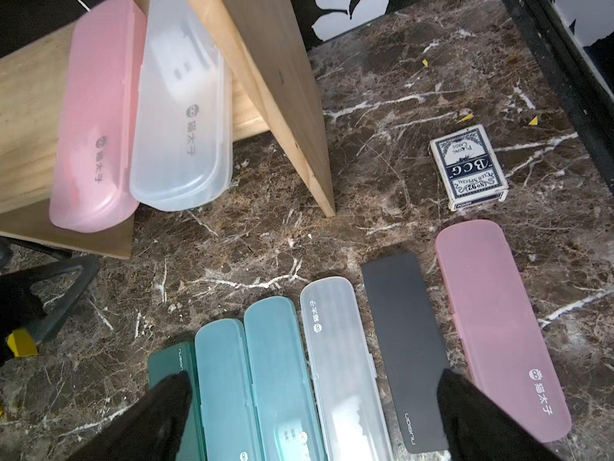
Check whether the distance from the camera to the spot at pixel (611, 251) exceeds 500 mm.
No.
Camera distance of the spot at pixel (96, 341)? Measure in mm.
454
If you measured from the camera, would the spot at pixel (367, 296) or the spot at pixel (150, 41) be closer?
spot at pixel (150, 41)
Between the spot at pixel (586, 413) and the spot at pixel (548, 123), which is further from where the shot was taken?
spot at pixel (548, 123)
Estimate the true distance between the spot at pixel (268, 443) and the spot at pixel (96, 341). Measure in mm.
354
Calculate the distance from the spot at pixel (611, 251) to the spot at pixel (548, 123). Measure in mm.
162
